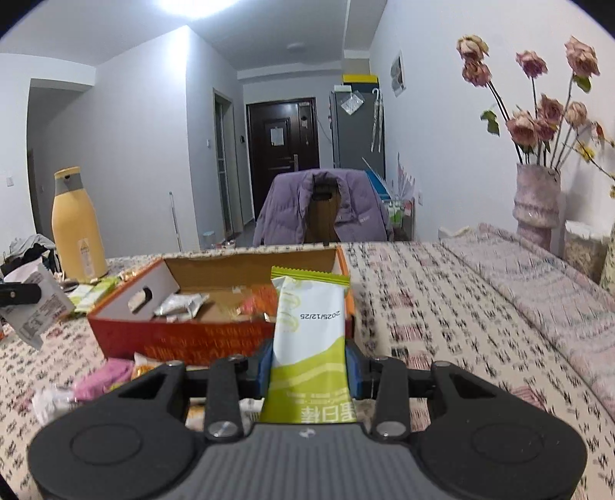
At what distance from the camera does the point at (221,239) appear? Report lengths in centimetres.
350.3 centimetres

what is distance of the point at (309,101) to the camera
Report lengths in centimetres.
407.8 centimetres

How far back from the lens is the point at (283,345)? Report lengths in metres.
0.131 metres

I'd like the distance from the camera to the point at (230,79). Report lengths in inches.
134.2 inches

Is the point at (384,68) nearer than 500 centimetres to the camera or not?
yes

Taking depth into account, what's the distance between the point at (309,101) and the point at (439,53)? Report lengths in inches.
139.9 inches

